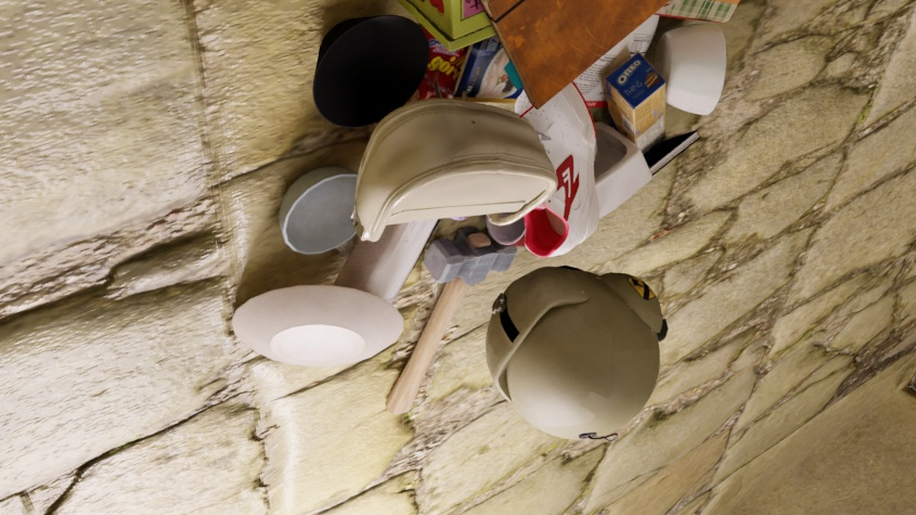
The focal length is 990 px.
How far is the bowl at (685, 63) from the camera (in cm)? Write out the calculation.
Opposite edges: (696, 22), (696, 115)
Actual size ~ 11.6 cm
Size in the image = 115 - 22 = 93 px
Distance from the camera = focal length * actual size / size in the image = 990 * 11.6 / 93 = 123.5 cm
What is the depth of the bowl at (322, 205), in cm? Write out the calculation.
Opposite edges: (319, 167), (319, 254)
Actual size ~ 9.1 cm
Size in the image = 254 - 167 = 87 px
Distance from the camera = focal length * actual size / size in the image = 990 * 9.1 / 87 = 103.6 cm
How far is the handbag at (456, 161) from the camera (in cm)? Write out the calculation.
Opposite edges: (355, 194), (554, 168)
Actual size ~ 20.8 cm
Size in the image = sqrt((554 - 355)**2 + (194 - 168)**2) = 201 px
Distance from the camera = focal length * actual size / size in the image = 990 * 20.8 / 201 = 102.4 cm
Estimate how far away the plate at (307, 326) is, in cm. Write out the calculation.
Opposite edges: (232, 326), (403, 326)
Actual size ~ 19.1 cm
Size in the image = 403 - 232 = 171 px
Distance from the camera = focal length * actual size / size in the image = 990 * 19.1 / 171 = 110.6 cm
